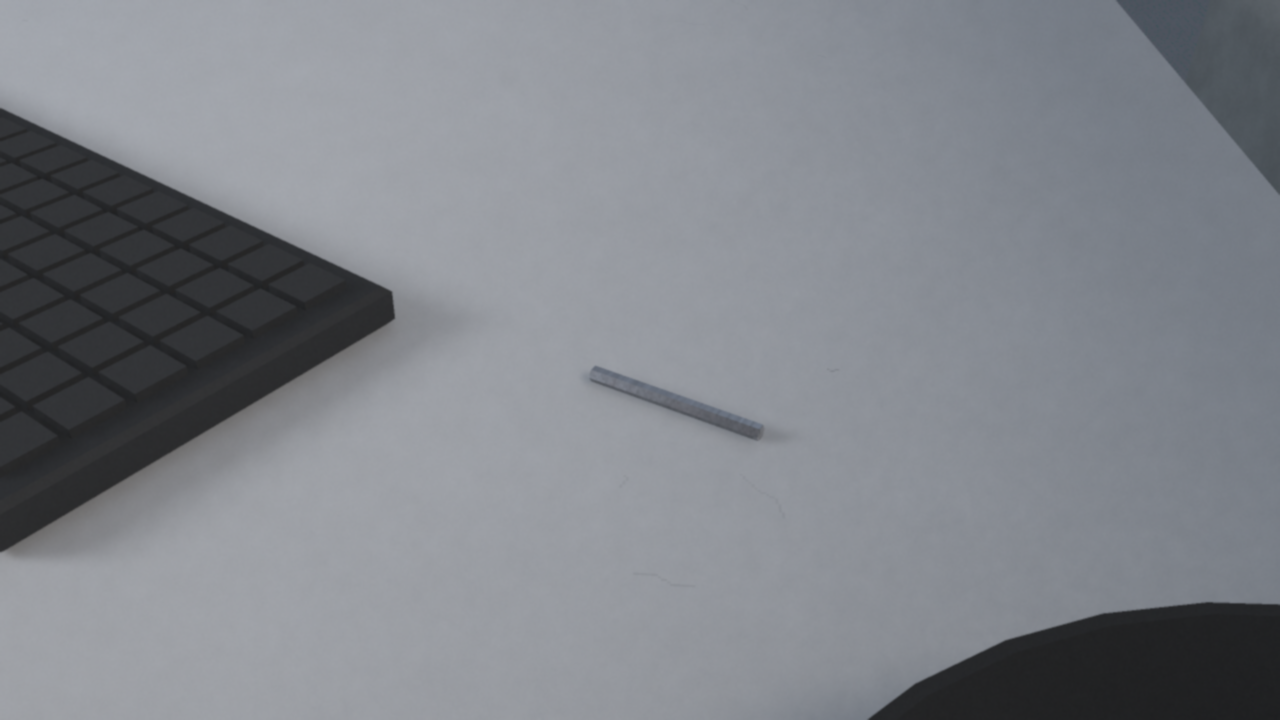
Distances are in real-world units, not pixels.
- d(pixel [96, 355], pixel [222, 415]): 38 mm
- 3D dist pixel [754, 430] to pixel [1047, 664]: 126 mm
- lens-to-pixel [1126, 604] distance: 282 mm
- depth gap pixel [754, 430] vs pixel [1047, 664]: 114 mm
